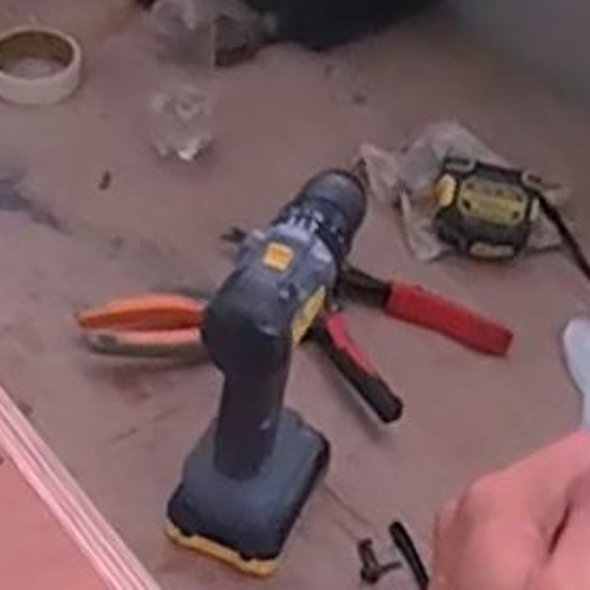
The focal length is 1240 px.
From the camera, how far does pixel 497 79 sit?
1.187 meters

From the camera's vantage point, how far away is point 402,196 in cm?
106.5

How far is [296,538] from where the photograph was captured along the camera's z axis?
0.805m

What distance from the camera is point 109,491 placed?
0.837 meters

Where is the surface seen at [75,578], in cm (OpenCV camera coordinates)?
(-10.1, 13.0, 56.0)

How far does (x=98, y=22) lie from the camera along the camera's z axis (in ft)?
4.293

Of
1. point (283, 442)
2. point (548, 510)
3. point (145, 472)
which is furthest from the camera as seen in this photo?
point (145, 472)

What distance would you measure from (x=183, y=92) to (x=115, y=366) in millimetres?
320

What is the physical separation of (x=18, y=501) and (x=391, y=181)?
550 millimetres

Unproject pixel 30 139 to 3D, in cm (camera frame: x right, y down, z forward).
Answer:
(-23.3, -13.7, 109.5)

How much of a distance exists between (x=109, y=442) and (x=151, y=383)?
0.181 ft

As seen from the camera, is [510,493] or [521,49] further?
[521,49]

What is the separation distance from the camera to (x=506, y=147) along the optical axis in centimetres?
118.0

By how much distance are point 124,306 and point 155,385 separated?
6.9 centimetres

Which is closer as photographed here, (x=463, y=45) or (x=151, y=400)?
(x=151, y=400)

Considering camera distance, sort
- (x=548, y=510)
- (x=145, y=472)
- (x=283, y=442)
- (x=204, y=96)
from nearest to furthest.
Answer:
(x=548, y=510)
(x=283, y=442)
(x=145, y=472)
(x=204, y=96)

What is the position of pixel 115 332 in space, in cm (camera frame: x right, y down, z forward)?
(-13.1, 2.7, 89.9)

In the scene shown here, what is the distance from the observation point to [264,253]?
68.9 centimetres

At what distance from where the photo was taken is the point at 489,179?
1035 mm

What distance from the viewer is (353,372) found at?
0.862 metres

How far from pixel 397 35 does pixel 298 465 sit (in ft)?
1.829

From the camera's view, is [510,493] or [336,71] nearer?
[510,493]

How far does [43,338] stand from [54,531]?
1.191ft
